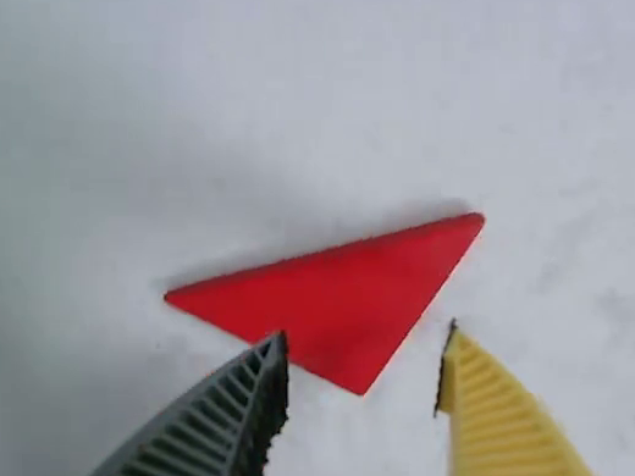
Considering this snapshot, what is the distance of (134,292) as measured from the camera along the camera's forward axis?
0.555 feet

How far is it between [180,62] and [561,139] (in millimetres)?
102

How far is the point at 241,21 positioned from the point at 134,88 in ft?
0.110

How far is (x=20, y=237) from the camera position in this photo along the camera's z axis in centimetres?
16.5

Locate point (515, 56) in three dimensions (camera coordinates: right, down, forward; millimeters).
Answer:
(50, -46, 141)

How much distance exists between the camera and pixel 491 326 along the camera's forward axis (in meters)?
0.167

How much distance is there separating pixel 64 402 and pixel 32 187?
0.074 metres

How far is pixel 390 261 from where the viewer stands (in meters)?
0.157

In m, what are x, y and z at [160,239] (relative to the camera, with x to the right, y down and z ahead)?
(-0.046, 0.001, 0.163)

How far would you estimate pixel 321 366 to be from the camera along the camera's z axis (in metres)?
0.172

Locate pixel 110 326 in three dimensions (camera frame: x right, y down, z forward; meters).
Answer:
(-0.065, 0.028, 0.174)

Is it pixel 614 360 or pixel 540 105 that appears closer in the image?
pixel 540 105

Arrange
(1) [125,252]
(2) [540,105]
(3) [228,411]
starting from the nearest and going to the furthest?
(3) [228,411]
(2) [540,105]
(1) [125,252]

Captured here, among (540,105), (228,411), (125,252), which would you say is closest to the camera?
(228,411)

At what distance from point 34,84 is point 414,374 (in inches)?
5.42

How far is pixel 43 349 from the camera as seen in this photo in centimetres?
17.8

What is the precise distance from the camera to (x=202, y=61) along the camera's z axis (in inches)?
5.69

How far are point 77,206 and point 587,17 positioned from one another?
5.69 inches

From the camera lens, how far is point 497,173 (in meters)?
0.151

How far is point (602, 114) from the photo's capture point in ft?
0.474

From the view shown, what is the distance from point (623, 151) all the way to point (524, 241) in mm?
34

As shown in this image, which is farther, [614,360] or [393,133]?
[614,360]

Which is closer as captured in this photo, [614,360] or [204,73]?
[204,73]
